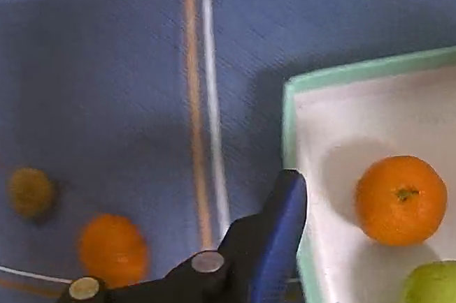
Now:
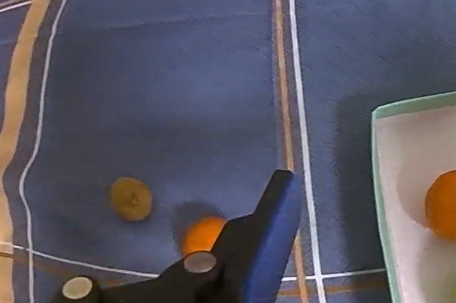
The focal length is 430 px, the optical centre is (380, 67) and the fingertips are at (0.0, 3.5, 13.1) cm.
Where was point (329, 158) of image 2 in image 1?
[243, 141]
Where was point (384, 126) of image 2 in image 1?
[307, 101]
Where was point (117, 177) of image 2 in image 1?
[18, 168]
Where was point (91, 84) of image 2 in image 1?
[1, 64]
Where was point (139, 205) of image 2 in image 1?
[34, 200]
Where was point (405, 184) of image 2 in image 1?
[332, 173]
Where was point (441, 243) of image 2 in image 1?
[375, 247]
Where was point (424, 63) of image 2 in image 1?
[361, 26]
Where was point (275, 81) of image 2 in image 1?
[183, 50]
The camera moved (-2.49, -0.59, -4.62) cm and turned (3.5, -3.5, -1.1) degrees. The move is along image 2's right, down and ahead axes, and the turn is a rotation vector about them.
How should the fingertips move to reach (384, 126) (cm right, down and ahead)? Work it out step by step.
Match in image 1: (307, 101)
Lens distortion: small
Without the rotation = (307, 101) rotated by (-3.5, 3.5, 1.1) degrees = (333, 126)
Disparity in x = 333 - 384 = -51 px
Pixels from centre = 333 - 380 = -47 px
Depth = (focal length × move right - pixels from centre × move ahead) / disparity = (430 × (-2.49) - (-47) × (-4.62)) / (-51) = (-1070.7 - 217.14) / (-51) = -1287.84 / (-51) = 25.3 cm
Right of the camera = (x - centre x) × depth / focal length = (384 - 380) × 25.3 / 430 = 0.2 cm
Down from the camera = (y - centre y) × depth / focal length = (126 - 67) × 25.3 / 430 = 3.5 cm
From the fingertips = (right, down, depth) - fingertips = (0.2, 3.5, 25.3) - (0.0, 3.5, 13.1) = (0.2, 0.0, 12.2) cm
Would closing now pinch that exact spot? no
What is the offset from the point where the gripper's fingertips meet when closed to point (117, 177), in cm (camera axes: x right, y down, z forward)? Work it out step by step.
Match in image 1: (18, 168)
Lens distortion: too large to triangulate
Depth ≈ 22.9 cm
Right of the camera ≈ -16.6 cm
Down from the camera ≈ 7.0 cm
From the fingertips = (right, down, depth) - fingertips = (-16.6, 7.0, 22.9) - (0.0, 3.5, 13.1) = (-16.6, 3.5, 9.8) cm
Would closing now pinch that exact spot? no
